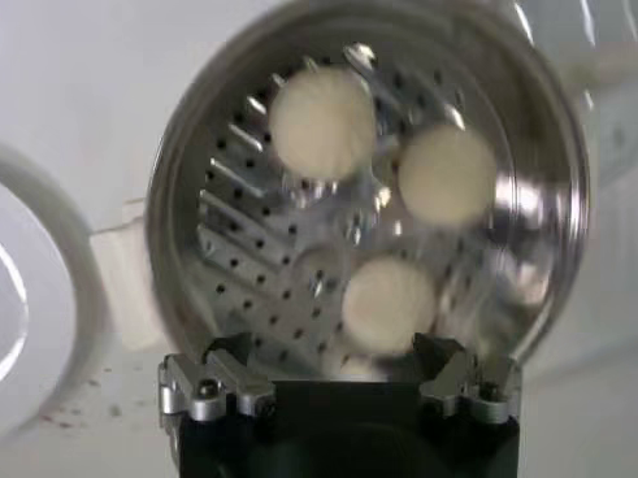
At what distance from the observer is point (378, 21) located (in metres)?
0.299

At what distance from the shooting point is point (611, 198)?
56.9cm

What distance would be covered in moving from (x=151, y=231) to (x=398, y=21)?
0.218 metres

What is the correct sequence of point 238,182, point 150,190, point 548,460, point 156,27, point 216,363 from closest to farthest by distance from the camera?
point 216,363
point 150,190
point 238,182
point 156,27
point 548,460

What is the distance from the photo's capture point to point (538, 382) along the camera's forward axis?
23.70 inches

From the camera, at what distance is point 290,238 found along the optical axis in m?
0.332

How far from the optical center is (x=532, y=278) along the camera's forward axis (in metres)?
0.335

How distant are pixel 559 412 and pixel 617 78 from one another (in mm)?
424

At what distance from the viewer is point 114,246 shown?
254 millimetres

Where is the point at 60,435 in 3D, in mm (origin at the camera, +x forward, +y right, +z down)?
(477, -296, 225)

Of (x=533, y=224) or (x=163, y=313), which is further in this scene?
(x=533, y=224)

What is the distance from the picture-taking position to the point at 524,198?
0.351m

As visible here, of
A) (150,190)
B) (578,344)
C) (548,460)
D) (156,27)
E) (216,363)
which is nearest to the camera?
(216,363)

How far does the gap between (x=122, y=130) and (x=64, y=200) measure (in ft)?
0.303

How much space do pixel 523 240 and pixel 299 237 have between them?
18.6 centimetres

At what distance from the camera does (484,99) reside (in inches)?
13.23

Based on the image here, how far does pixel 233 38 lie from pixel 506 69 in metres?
0.188

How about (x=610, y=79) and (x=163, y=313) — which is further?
(x=610, y=79)

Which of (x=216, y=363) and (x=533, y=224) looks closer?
(x=216, y=363)

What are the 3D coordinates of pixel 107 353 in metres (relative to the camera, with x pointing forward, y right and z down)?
(0.468, -0.236, 0.128)

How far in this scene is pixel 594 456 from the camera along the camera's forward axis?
492 millimetres

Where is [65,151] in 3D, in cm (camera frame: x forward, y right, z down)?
(41.3, -25.0, -8.6)

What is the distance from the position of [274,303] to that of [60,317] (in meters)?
0.250
